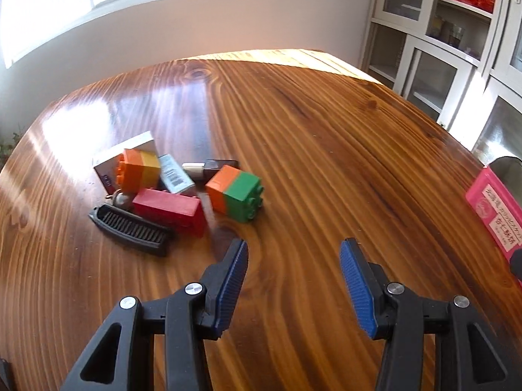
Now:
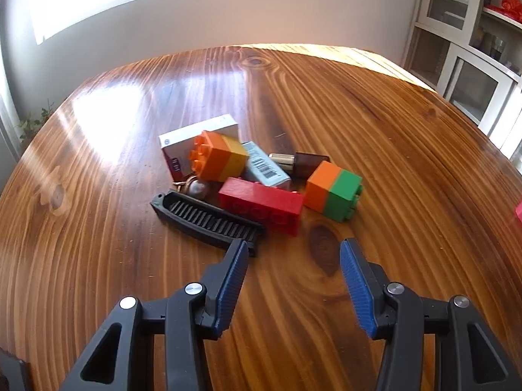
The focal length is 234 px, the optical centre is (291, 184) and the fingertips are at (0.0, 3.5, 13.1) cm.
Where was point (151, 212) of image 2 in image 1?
[91, 222]
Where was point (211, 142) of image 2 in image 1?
[127, 159]
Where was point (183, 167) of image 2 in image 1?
[113, 182]
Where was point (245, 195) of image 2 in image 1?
[154, 203]
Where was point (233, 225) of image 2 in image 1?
[146, 229]
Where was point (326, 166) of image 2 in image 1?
[227, 170]
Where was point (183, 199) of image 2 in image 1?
[111, 210]
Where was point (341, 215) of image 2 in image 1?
[242, 215]
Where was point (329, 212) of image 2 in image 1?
[231, 213]
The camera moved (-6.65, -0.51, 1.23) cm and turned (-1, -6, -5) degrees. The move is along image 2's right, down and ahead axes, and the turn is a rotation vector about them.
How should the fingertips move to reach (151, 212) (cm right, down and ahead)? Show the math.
In image 1: (91, 222)
Lens distortion: too large to triangulate
Depth ≈ 18.8 cm
Right of the camera ≈ -13.0 cm
Down from the camera ≈ 2.6 cm
From the fingertips = (right, down, depth) - fingertips = (-13.0, 2.6, 18.8) - (0.0, 3.5, 13.1) = (-13.0, -0.9, 5.7) cm
Would the fingertips close on that exact spot? no
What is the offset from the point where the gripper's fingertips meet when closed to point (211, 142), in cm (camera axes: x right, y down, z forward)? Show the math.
In image 1: (127, 159)
Lens distortion: too large to triangulate
Depth ≈ 18.0 cm
Right of the camera ≈ -6.5 cm
Down from the camera ≈ -3.4 cm
From the fingertips = (right, down, depth) - fingertips = (-6.5, -3.4, 18.0) - (0.0, 3.5, 13.1) = (-6.5, -6.9, 4.9) cm
Would the fingertips close on that exact spot? no
